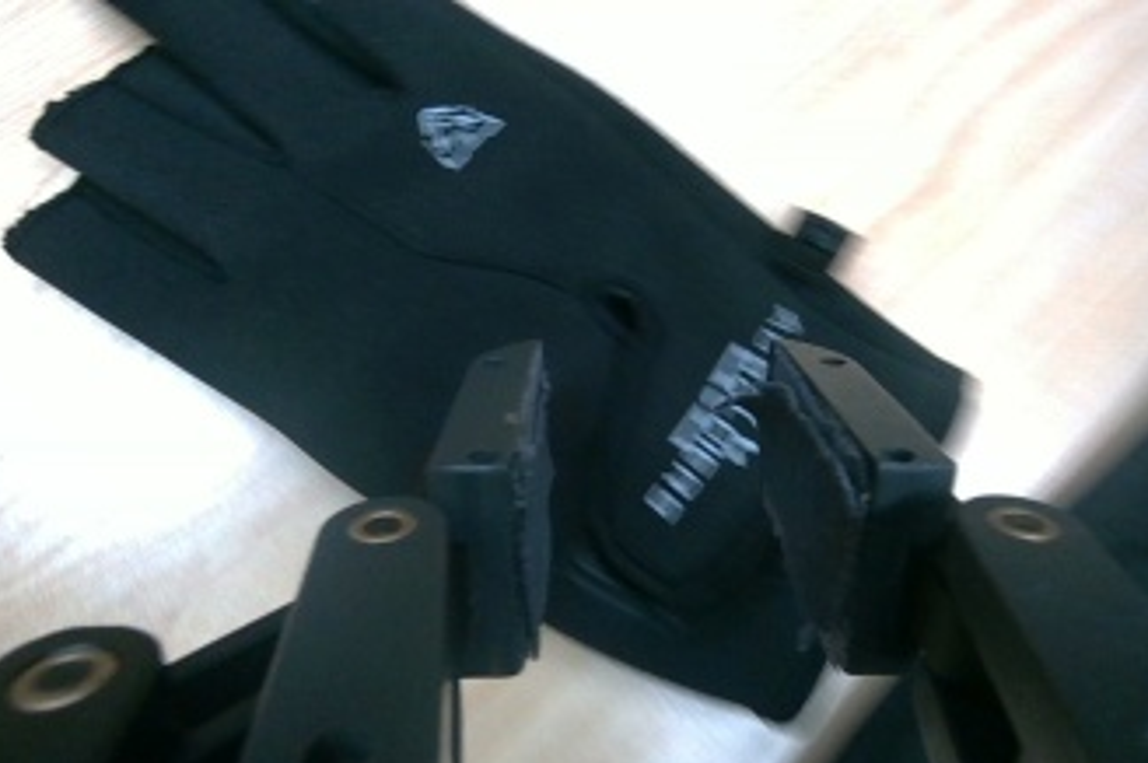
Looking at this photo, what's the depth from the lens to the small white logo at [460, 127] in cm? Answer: 16.0
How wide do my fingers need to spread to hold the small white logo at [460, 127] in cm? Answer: 1.3
